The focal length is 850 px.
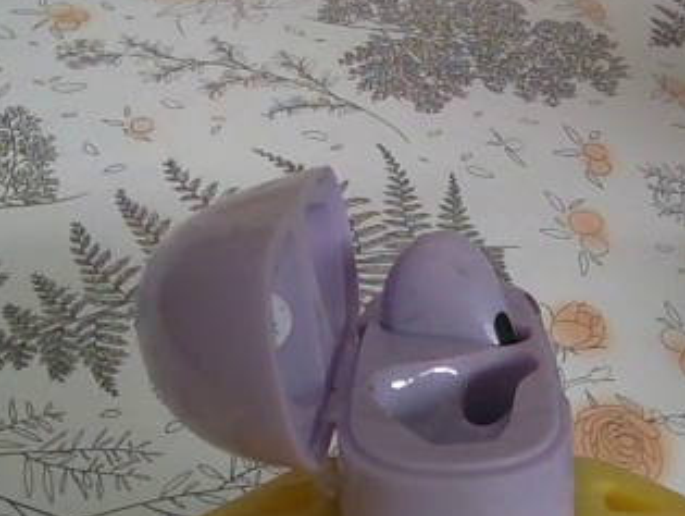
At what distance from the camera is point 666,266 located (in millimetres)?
279

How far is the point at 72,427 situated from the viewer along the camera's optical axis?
0.23m

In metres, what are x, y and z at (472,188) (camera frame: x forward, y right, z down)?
(0.294, 0.046, -0.025)

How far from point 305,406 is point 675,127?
29.1cm

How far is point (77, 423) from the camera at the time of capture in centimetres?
23.2

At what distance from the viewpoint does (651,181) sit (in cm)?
30.4

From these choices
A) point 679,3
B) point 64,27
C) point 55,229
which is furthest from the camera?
point 679,3

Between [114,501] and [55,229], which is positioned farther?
[55,229]

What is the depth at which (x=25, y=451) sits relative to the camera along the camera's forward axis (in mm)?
227

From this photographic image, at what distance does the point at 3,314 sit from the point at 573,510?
21.2 centimetres

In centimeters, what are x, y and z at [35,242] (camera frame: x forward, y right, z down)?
(26.6, -9.1, -0.5)

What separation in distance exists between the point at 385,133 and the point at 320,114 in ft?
0.08

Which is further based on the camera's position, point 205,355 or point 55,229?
point 55,229

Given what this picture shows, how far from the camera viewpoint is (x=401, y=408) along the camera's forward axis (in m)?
0.08

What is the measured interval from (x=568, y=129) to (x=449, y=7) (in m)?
0.08

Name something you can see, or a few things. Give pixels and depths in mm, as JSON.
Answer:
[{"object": "purple charging case", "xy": [457, 469], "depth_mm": 64}]

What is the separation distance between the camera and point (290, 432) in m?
0.07

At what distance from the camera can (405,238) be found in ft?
0.91
